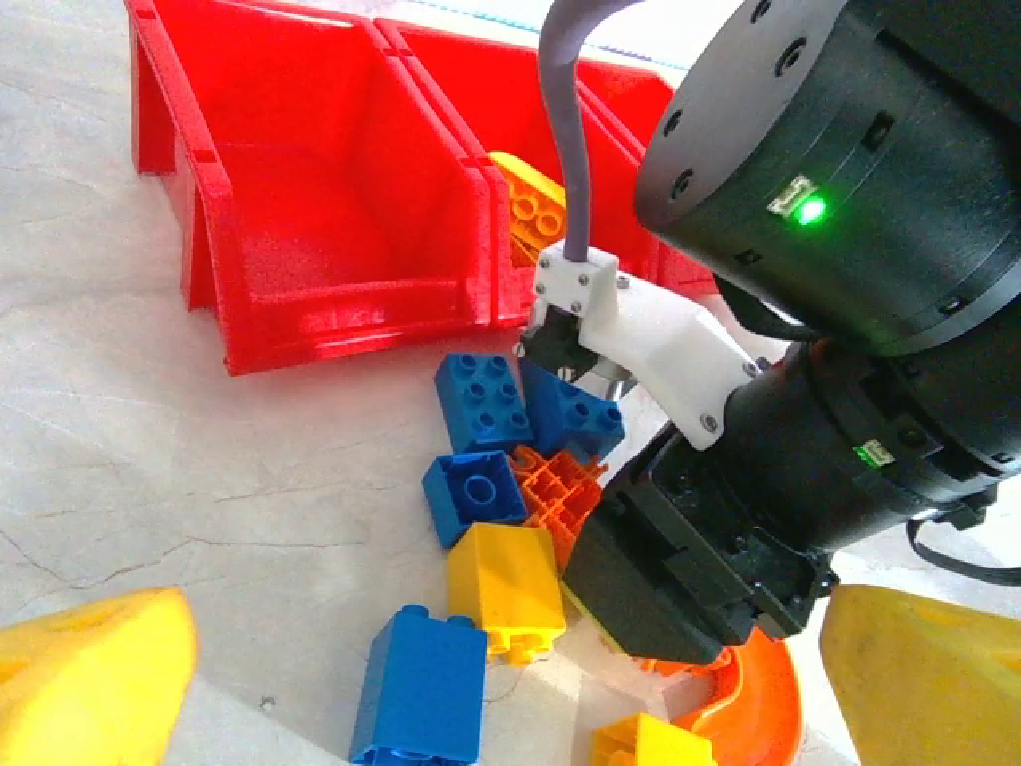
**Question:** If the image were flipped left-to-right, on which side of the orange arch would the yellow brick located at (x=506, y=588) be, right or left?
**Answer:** right

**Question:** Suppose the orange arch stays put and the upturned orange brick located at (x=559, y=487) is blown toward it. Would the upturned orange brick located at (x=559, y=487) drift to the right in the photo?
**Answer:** yes

